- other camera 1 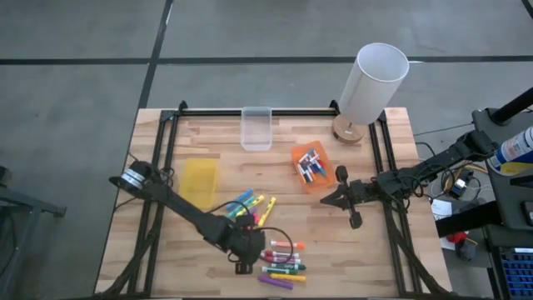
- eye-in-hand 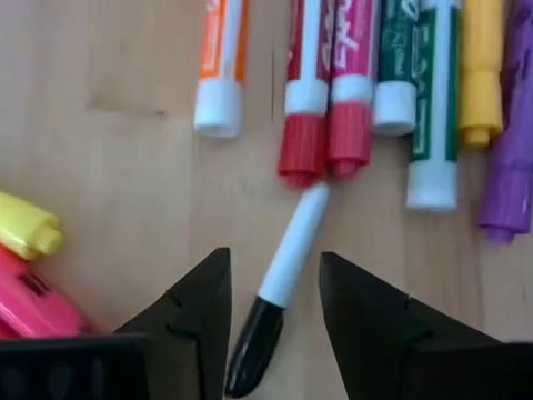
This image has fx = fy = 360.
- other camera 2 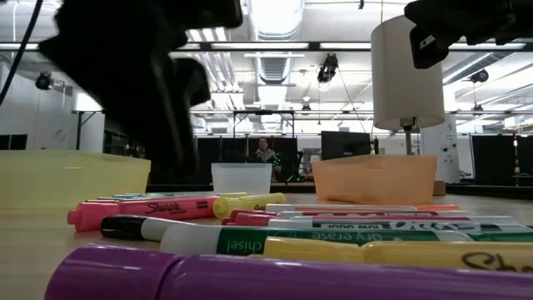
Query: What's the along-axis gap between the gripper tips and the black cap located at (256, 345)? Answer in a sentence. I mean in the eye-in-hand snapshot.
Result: The black cap located at (256, 345) lies ahead of the gripper tips, along the gripper axis, by 0.017 m.
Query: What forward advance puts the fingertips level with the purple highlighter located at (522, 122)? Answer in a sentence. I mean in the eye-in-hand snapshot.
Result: Only counting the approach direction, the purple highlighter located at (522, 122) is forward of the fingertip plane by 0.054 m.
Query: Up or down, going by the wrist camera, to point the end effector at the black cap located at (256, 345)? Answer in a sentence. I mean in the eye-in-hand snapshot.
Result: To aim directly at the black cap located at (256, 345), the end effector must shift, in its own camera frame, down.
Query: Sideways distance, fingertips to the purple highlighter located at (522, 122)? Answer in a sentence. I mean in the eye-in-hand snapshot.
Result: The lateral offset of the purple highlighter located at (522, 122) from the gripper fingertips is 0.104 m to the right.
